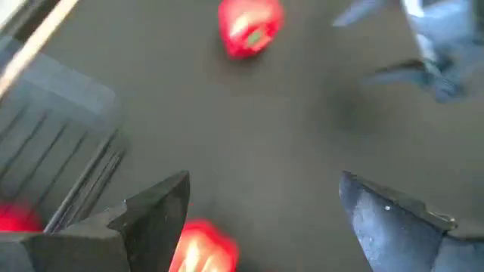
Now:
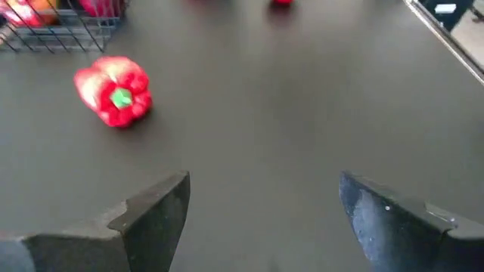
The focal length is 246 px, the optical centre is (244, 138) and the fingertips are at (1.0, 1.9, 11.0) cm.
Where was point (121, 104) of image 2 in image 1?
[251, 42]
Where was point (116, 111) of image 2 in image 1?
[245, 46]
